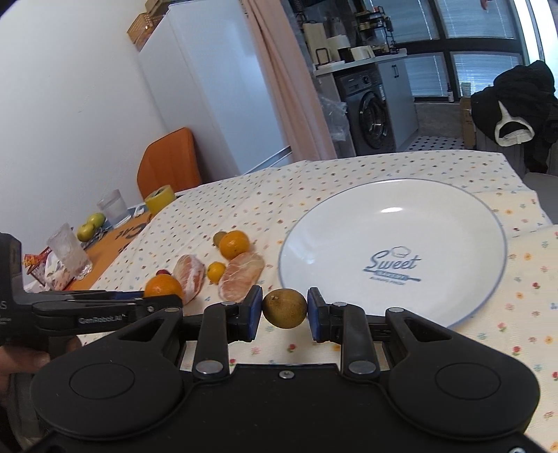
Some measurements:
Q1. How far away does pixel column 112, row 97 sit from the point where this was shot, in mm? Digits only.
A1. 1041

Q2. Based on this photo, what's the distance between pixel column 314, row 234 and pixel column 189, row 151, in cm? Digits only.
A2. 100.4

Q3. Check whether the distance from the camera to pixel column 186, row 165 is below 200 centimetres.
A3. yes

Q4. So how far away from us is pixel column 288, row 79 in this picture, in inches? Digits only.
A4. 43.4

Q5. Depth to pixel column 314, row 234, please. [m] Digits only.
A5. 0.276

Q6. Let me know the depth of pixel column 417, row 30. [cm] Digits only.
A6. 174.0

